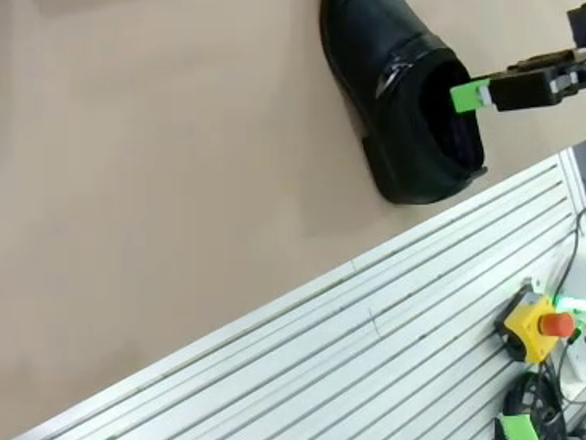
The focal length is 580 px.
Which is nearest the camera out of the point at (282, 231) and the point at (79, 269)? point at (79, 269)
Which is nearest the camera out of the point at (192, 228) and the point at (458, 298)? point at (192, 228)
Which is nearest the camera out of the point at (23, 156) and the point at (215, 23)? point at (23, 156)
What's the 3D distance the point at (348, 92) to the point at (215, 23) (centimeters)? 14.0
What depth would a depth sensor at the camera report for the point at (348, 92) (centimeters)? 53.6
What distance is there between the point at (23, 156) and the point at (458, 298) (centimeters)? 59.4
